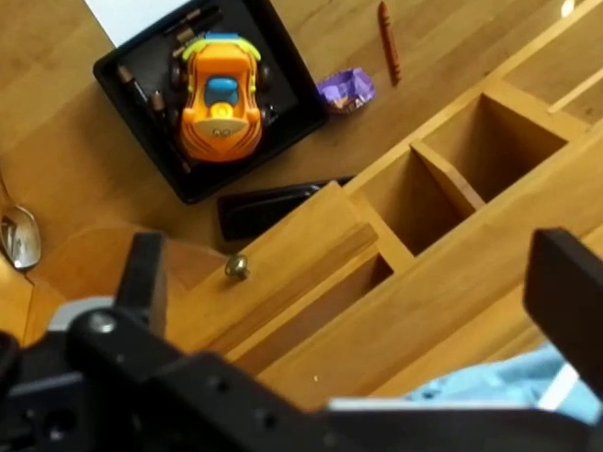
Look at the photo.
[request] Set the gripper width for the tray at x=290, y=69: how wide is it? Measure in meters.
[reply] 0.177
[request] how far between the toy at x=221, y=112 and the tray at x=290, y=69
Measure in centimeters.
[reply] 9.4
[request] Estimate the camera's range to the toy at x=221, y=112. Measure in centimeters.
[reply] 62.3
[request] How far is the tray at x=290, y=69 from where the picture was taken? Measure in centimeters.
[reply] 66.8
